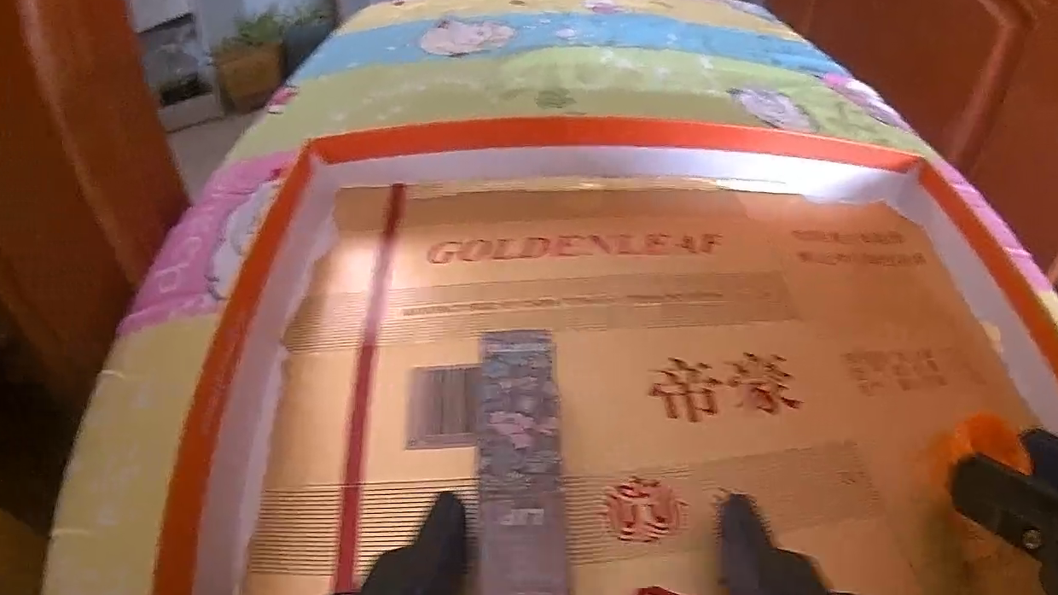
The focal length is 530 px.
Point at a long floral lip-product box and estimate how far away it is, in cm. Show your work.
Location: (520, 465)
Opposite edges: (477, 506), (564, 499)
Size in pixels = √((564 − 477)² + (506 − 499)²) = 87 px
Physical size ≈ 1.8 cm
Depth = focal length × physical size ÷ size in pixels = 530 × 1.8 ÷ 87 = 11.0 cm
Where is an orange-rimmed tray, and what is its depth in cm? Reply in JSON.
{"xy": [205, 380], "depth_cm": 11.1}
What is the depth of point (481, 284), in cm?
17.8
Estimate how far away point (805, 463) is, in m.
0.142
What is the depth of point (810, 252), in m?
0.207
